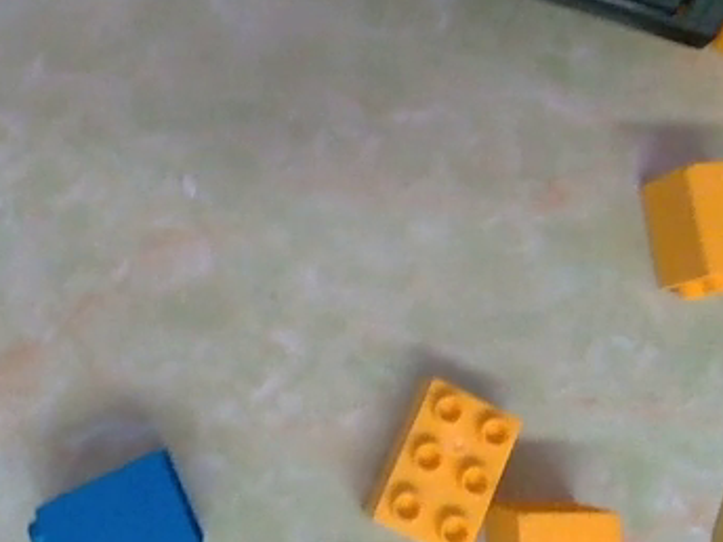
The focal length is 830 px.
From the camera's perspective, should a hand pushing the yellow brick seen at (448, 459) sideways away from the gripper start on its right or left side? left
Splitting the image down the middle, would the left piece hold more or less of the blue lego seen at (116, 532) than the right piece? more
Does nudging the yellow brick seen at (448, 459) on its right side, as the camera sees it, move it closer or farther, relative to the blue lego seen at (116, 532)? closer
